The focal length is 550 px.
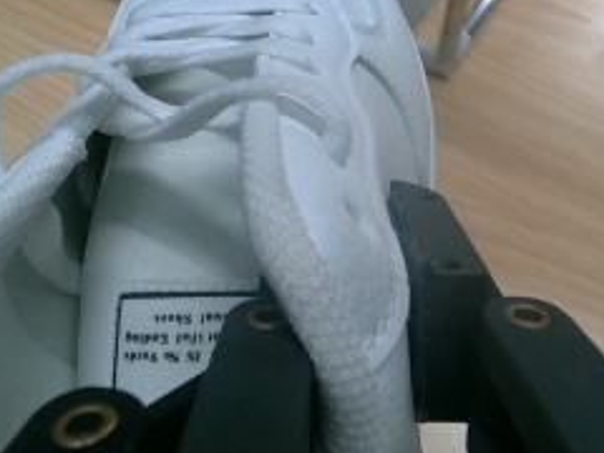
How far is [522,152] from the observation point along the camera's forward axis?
10.40 inches

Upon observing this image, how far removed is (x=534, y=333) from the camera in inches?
2.69

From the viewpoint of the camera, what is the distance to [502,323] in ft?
0.23

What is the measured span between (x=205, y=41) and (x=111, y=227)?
45 millimetres

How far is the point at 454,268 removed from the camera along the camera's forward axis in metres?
0.08

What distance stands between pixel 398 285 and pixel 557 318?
2.2cm

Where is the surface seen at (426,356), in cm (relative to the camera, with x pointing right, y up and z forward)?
(1.8, -1.8, 7.8)

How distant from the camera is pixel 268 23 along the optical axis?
11.8 centimetres

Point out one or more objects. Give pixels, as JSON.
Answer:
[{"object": "laces", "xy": [164, 71]}]

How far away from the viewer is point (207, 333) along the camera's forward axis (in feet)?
0.32

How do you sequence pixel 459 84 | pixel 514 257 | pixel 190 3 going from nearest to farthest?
pixel 190 3 < pixel 514 257 < pixel 459 84

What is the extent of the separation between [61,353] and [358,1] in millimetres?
118

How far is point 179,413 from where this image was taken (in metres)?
0.07

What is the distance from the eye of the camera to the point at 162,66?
0.371ft

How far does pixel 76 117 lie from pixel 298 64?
0.04 m

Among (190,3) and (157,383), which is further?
(190,3)

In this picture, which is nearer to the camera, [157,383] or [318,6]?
[157,383]

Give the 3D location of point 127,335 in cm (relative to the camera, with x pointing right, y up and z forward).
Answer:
(-3.0, -1.9, 9.7)
